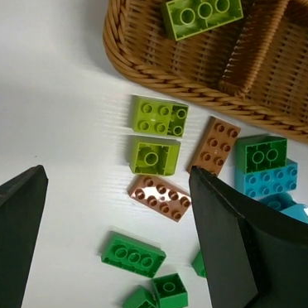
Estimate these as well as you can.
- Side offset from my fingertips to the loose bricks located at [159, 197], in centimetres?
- Right: 3.6 centimetres.
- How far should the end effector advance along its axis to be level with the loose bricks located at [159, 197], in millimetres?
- 81 millimetres.
